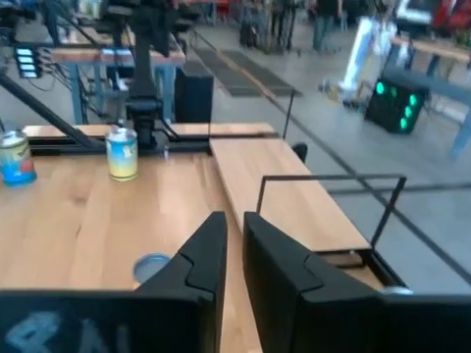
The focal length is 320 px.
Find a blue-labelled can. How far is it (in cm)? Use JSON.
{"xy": [10, 142], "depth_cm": 62.6}
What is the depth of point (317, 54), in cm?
584.2
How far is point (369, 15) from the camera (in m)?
4.37
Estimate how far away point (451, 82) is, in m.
3.00
